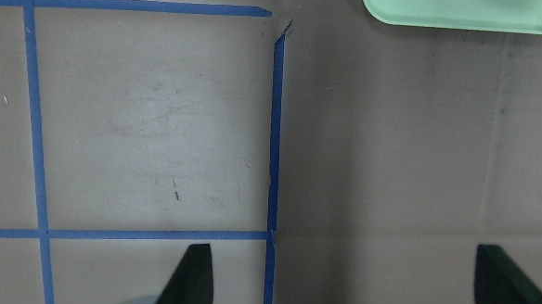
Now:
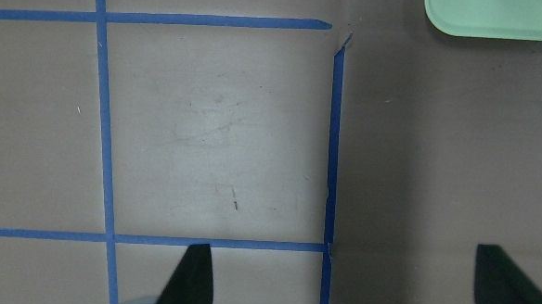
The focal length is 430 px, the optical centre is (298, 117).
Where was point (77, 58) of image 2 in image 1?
[2, 45]
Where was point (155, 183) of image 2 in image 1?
[91, 174]
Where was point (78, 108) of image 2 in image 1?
[5, 98]
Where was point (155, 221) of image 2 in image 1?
[92, 215]
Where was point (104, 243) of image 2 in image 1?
[37, 239]
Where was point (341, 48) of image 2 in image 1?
[282, 36]
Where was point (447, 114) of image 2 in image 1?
[385, 101]
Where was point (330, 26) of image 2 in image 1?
[270, 13]
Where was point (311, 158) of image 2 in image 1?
[253, 146]
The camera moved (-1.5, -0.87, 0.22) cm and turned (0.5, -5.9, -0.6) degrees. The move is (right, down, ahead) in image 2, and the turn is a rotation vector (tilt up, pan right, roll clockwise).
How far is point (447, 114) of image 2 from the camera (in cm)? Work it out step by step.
In image 1: (385, 101)
Lens distortion: small
Without the rotation = (385, 101) rotated by (-0.5, 5.9, 0.6) degrees = (432, 106)
Disparity in x = 432 − 447 = -15 px
Pixels from centre = 432 − 298 = 134 px
Depth = (focal length × move right − pixels from centre × move ahead) / disparity = (430 × (-1.5) − 134 × 0.22) / (-15) = (-645 − 29.48) / (-15) = -674.48 / (-15) = 45.0 cm
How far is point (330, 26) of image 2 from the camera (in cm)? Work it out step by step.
In image 1: (270, 13)
Lens distortion: small
Without the rotation = (270, 13) rotated by (-0.5, 5.9, 0.6) degrees = (315, 17)
Disparity in x = 315 − 330 = -15 px
Pixels from centre = 315 − 298 = 17 px
Depth = (focal length × move right − pixels from centre × move ahead) / disparity = (430 × (-1.5) − 17 × 0.22) / (-15) = (-645 − 3.74) / (-15) = -648.74 / (-15) = 43.2 cm
